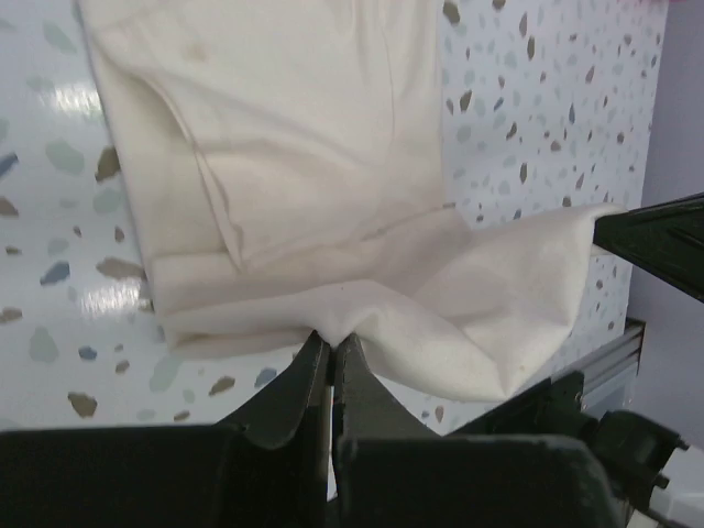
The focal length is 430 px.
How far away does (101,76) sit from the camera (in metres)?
0.222

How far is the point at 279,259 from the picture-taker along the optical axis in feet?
0.963

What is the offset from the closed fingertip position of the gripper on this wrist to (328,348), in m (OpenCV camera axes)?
(-0.001, -0.001, -0.024)

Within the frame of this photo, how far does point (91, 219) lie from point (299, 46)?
0.167 m

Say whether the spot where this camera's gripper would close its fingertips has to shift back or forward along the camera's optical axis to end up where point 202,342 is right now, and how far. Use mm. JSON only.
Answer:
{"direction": "forward", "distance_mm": 124}

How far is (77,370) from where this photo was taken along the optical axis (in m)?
0.243

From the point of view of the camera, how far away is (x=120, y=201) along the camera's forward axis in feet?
0.783

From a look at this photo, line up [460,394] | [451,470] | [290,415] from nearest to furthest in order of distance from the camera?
[451,470], [290,415], [460,394]

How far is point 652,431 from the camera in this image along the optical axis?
0.439 metres

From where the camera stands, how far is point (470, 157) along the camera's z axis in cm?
39.5

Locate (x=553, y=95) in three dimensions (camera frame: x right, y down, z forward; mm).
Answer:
(206, -182, 450)

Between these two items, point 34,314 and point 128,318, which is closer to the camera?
point 34,314

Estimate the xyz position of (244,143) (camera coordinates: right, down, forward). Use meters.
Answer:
(-0.073, -0.079, 0.273)

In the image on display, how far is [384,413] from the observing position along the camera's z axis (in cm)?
7.9

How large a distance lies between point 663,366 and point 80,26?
2.761 ft

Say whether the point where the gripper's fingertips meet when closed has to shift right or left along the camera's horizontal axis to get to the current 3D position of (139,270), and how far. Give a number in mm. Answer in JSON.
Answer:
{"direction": "left", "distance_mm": 122}

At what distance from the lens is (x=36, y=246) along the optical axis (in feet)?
0.724

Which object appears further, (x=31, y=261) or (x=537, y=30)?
(x=537, y=30)

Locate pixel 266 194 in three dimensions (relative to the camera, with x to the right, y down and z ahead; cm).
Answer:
(-6.2, -4.9, 28.7)

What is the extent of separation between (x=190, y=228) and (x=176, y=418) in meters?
0.127

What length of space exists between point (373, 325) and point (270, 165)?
0.174 m

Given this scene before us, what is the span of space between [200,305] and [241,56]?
15.4 cm

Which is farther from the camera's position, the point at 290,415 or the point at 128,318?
the point at 128,318

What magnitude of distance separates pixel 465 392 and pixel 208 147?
0.203 m

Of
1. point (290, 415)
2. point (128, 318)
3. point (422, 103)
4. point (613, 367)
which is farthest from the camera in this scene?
point (613, 367)

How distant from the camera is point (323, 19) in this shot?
0.286 m

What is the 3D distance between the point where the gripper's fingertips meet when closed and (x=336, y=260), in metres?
0.169
